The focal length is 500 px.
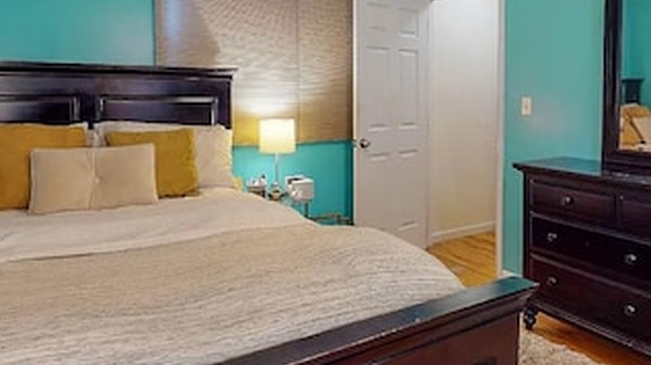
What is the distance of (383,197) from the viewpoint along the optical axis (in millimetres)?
3932

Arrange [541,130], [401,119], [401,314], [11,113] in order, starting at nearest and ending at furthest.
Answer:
[401,314], [11,113], [541,130], [401,119]

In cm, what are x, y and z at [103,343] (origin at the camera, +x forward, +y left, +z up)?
(105, 43, -30)

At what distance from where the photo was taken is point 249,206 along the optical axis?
7.27 ft

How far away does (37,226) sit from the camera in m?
1.89

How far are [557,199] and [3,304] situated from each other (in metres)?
2.44

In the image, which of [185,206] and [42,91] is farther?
[42,91]

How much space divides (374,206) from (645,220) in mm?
1953

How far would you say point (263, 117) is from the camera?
3564 mm

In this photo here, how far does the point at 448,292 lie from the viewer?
4.63ft

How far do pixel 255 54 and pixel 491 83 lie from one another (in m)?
2.32

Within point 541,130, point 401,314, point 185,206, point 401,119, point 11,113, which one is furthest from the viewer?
point 401,119

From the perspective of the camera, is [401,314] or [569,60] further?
[569,60]

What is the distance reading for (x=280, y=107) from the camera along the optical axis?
11.8 feet

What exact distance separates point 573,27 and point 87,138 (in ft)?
9.32

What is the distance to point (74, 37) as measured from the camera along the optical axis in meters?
2.88

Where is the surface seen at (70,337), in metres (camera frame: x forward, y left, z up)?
(1.05, 0.49, -0.29)

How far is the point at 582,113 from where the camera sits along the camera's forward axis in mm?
2918

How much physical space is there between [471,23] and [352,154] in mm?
1771

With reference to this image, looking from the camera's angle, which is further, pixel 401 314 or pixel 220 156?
pixel 220 156

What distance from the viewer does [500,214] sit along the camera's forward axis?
3.54 metres

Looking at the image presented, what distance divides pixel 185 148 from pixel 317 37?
157 centimetres

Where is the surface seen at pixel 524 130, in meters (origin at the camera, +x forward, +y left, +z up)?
(3.33, -1.38, 0.37)
